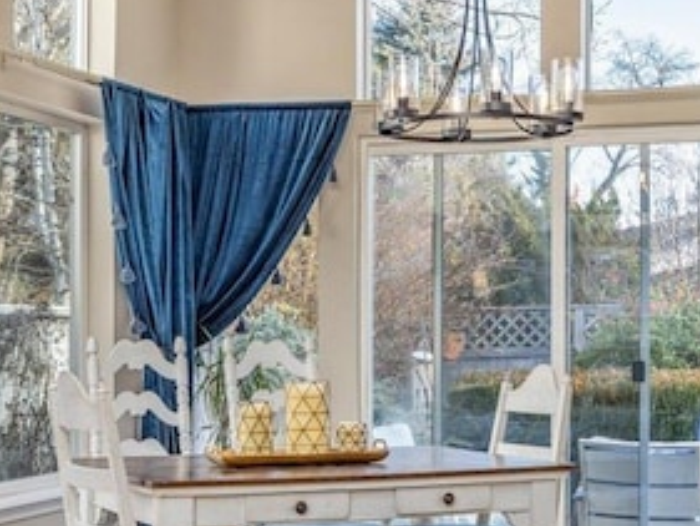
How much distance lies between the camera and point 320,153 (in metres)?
6.38

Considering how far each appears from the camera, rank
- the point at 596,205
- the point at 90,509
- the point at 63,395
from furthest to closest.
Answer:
the point at 596,205, the point at 90,509, the point at 63,395

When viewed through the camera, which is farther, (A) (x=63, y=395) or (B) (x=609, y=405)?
(B) (x=609, y=405)

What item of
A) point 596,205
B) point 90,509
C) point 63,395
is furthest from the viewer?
point 596,205

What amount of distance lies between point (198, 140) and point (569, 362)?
1.93 metres

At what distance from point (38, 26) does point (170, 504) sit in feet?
8.09

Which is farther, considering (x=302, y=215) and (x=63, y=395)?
(x=302, y=215)

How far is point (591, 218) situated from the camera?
6289 mm

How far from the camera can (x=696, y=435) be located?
6082 mm

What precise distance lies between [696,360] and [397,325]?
1.32 m

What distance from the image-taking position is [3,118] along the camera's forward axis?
5526 millimetres

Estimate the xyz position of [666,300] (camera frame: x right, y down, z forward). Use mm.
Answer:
(1352, 161, 6180)

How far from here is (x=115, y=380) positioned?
20.0 feet

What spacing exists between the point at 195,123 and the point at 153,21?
0.49m

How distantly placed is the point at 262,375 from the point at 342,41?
154 centimetres

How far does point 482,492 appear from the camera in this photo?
4611 millimetres

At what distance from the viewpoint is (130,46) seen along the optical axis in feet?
20.8

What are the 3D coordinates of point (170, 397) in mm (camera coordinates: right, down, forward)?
(-786, 589, 6284)

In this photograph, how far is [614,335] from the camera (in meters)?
6.23

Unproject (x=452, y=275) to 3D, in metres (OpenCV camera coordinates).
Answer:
(0.46, 0.06, 6.48)

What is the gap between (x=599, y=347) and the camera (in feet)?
20.5

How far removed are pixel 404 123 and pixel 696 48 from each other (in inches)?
90.2

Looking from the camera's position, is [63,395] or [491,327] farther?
[491,327]
